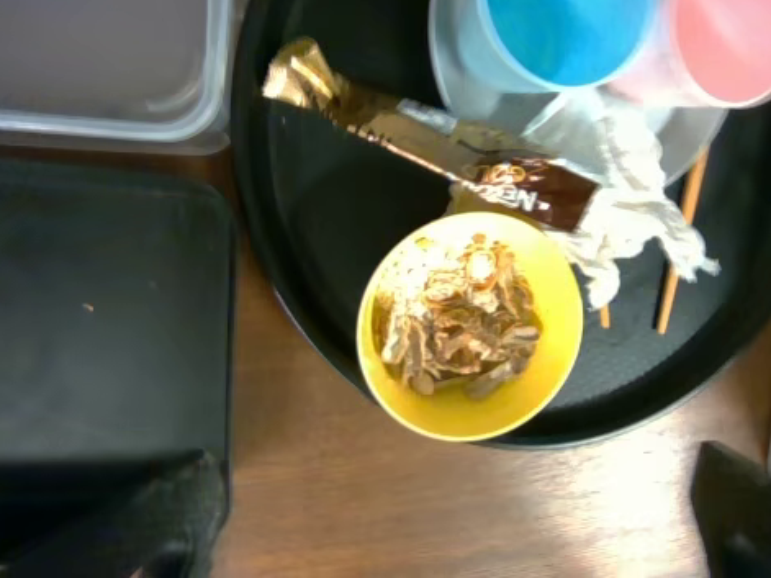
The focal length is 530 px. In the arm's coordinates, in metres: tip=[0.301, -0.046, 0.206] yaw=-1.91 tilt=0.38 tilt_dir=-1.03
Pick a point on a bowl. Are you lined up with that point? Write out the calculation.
Bowl: at (450, 416)
Going straight down, the gripper lands at: (374, 295)
Error right in the image ≈ 0.041 m
Error up in the image ≈ -0.070 m
Image right, in the arm's axes = (cos(yaw), sin(yaw)) = (cos(-1.91), sin(-1.91)) = (-0.333, -0.943)
Image up, in the arm's axes = (-sin(yaw), cos(yaw)) = (0.943, -0.333)
Move = error right × image right + error up × image up = 0.041 × (-0.333, -0.943) + (-0.070) × (0.943, -0.333) = (-0.080, -0.015) m
Target = tip + move = (0.301, -0.046) + (-0.080, -0.015) = (0.221, -0.061) m
Distance to move = √((-0.080)² + (-0.015)²) = 0.081 m
Lined up (within 0.02 m)? 0.081 ≥ 0.02, so no
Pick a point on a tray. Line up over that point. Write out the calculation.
Tray: at (338, 198)
Going straight down, the gripper lands at: (374, 295)
Error right in the image ≈ -0.016 m
Error up in the image ≈ 0.046 m
Image right, in the arm's axes = (cos(yaw), sin(yaw)) = (cos(-1.91), sin(-1.91)) = (-0.333, -0.943)
Image up, in the arm's axes = (-sin(yaw), cos(yaw)) = (0.943, -0.333)
Move = error right × image right + error up × image up = -0.016 × (-0.333, -0.943) + 0.046 × (0.943, -0.333) = (0.049, 0.000) m
Target = tip + move = (0.301, -0.046) + (0.049, 0.000) = (0.350, -0.046) m
Distance to move = √(0.049² + 0.000²) = 0.049 m
Lined up to begin with (within 0.02 m)? 0.049 ≥ 0.02, so no
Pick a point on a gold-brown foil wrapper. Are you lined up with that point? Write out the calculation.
Gold-brown foil wrapper: at (509, 174)
Going straight down, the gripper lands at: (374, 295)
Error right in the image ≈ 0.062 m
Error up in the image ≈ 0.059 m
Image right, in the arm's axes = (cos(yaw), sin(yaw)) = (cos(-1.91), sin(-1.91)) = (-0.333, -0.943)
Image up, in the arm's axes = (-sin(yaw), cos(yaw)) = (0.943, -0.333)
Move = error right × image right + error up × image up = 0.062 × (-0.333, -0.943) + 0.059 × (0.943, -0.333) = (0.035, -0.078) m
Target = tip + move = (0.301, -0.046) + (0.035, -0.078) = (0.336, -0.124) m
Distance to move = √(0.035² + (-0.078)²) = 0.085 m
Lined up (within 0.02 m)? 0.085 ≥ 0.02, so no
